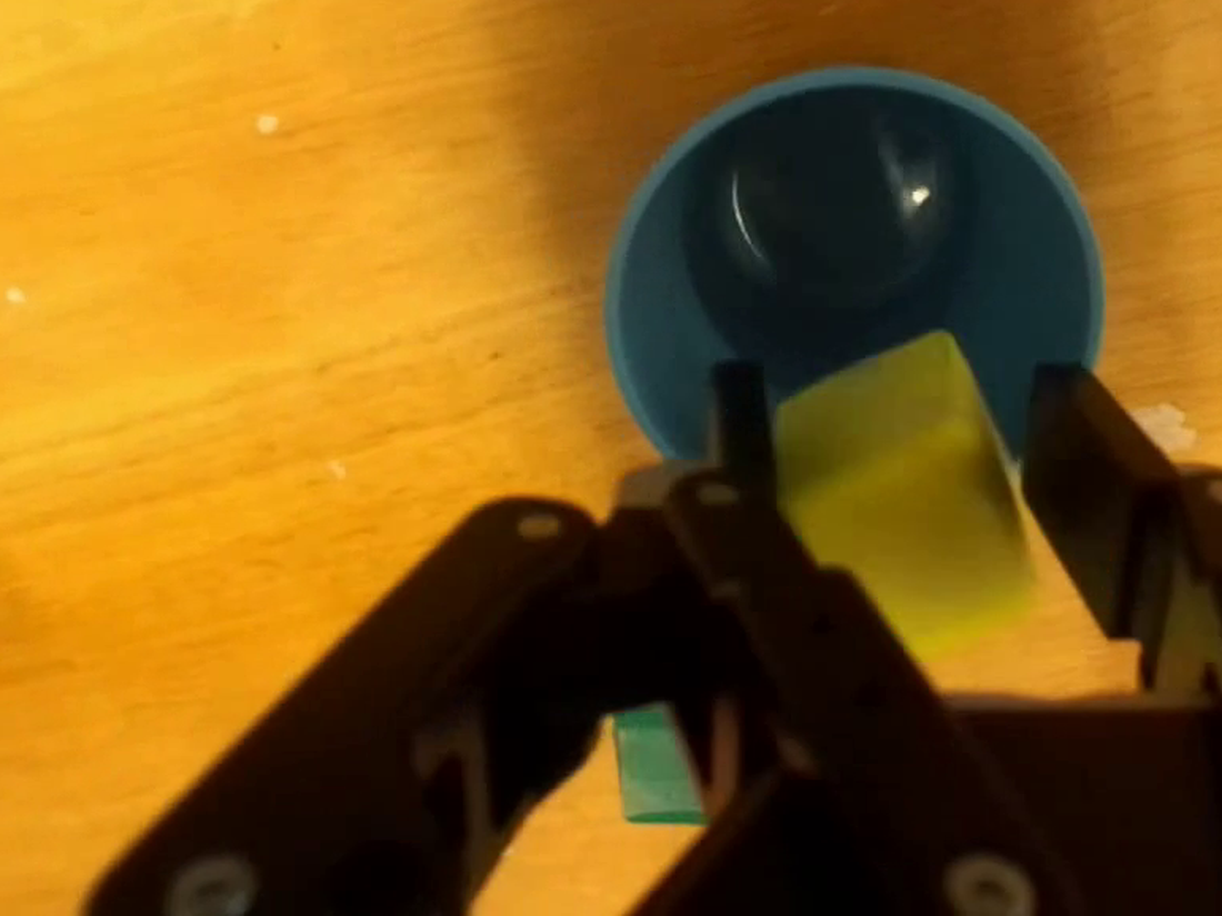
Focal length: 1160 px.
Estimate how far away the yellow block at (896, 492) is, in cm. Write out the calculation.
Physical span: about 4.2 cm
Opposite edges: (846, 369), (960, 646)
Apparent span = sqrt((960 - 846)^2 + (646 - 369)^2) = 300 px
Depth = focal length * physical span / apparent span = 1160 * 4.2 / 300 = 16.2 cm
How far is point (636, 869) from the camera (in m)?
0.366
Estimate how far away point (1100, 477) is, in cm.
14.2
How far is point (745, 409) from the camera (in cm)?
14.9
